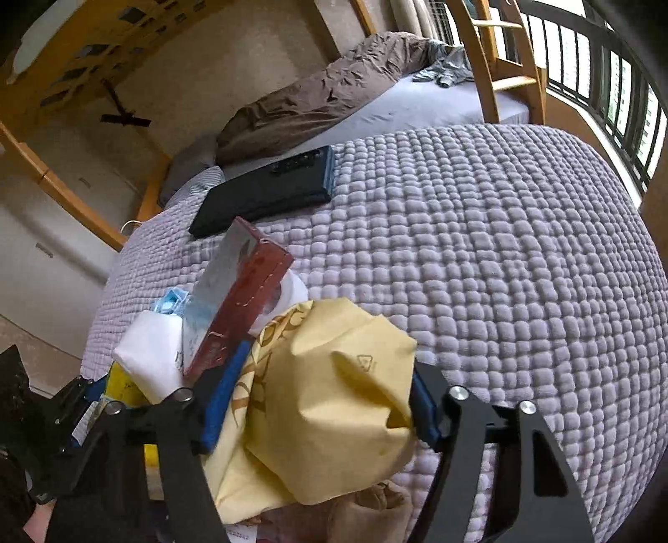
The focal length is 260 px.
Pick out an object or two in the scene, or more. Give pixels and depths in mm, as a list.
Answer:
- rumpled brown duvet (317, 104): 1217 mm
- quilted lilac bedspread (479, 259): 132 mm

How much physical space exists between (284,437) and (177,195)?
1.36 m

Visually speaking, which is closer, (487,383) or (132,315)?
(487,383)

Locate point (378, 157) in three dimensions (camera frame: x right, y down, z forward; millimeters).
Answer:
(50, -110, 206)

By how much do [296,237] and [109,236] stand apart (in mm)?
1098

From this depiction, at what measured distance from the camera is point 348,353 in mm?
79

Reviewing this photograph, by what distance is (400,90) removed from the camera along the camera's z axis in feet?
3.59

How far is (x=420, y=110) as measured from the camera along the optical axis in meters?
0.93

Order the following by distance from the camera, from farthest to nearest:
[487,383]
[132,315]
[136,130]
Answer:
[136,130] > [132,315] > [487,383]

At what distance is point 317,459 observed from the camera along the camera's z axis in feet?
0.23

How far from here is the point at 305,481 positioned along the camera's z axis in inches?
2.75

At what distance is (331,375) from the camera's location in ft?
0.26

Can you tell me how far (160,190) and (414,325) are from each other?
180.7 centimetres

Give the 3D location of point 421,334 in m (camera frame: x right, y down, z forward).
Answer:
(0.052, 0.027, 0.128)

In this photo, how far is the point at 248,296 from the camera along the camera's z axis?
122 millimetres

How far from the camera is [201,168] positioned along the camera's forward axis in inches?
50.26

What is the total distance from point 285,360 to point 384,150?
0.20 m

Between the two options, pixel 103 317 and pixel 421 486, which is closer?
pixel 421 486
